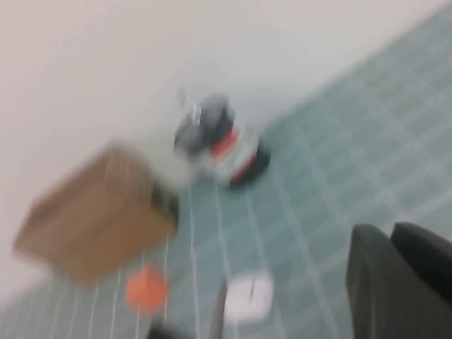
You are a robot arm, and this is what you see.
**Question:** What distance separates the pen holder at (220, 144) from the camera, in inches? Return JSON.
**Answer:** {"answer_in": 20.8}

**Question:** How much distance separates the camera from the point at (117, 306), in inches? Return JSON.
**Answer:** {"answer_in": 21.8}

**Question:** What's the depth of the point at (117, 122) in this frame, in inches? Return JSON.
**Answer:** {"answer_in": 24.4}

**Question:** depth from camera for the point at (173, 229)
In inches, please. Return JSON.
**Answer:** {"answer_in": 23.1}

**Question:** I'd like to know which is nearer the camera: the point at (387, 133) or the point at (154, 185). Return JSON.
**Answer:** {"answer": "point at (387, 133)"}

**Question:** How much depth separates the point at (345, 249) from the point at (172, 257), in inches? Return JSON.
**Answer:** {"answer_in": 6.2}

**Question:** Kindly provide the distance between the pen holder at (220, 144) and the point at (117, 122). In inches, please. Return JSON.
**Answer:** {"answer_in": 7.0}

